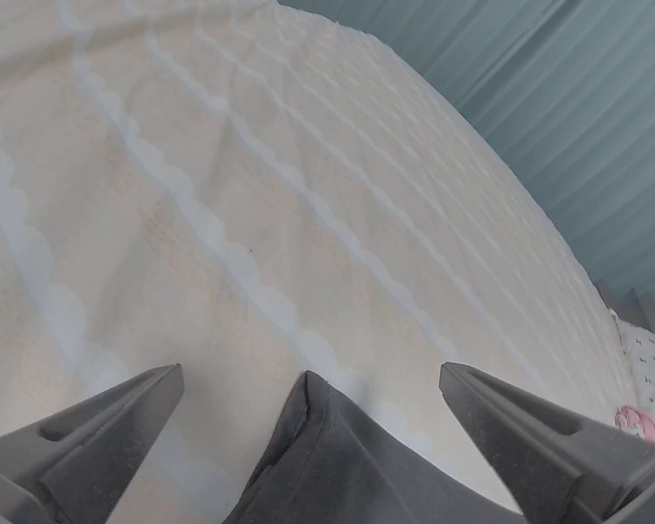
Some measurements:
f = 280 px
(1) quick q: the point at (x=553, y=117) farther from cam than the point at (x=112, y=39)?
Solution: Yes
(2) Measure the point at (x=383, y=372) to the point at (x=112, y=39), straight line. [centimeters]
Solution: 31.6 cm
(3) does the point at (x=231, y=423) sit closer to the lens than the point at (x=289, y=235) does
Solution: Yes
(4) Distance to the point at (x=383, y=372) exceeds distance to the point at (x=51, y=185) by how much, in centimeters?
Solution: 6.5 cm
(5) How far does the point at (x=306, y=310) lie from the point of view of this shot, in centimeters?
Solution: 14.9 cm
